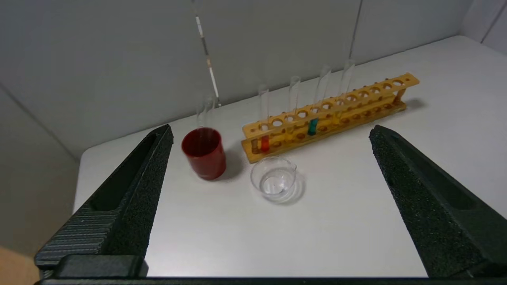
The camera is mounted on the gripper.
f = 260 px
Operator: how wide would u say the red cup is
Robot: ~0.071 m
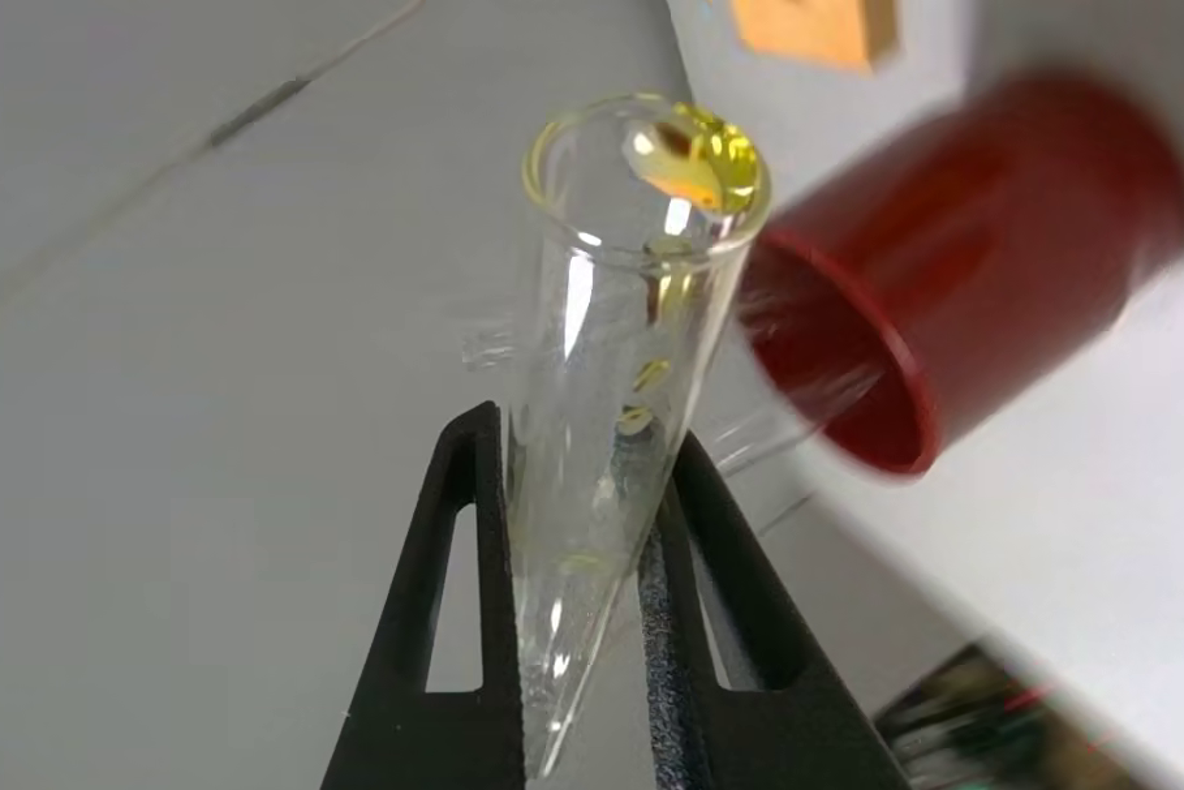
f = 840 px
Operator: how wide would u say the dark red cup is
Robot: ~0.072 m
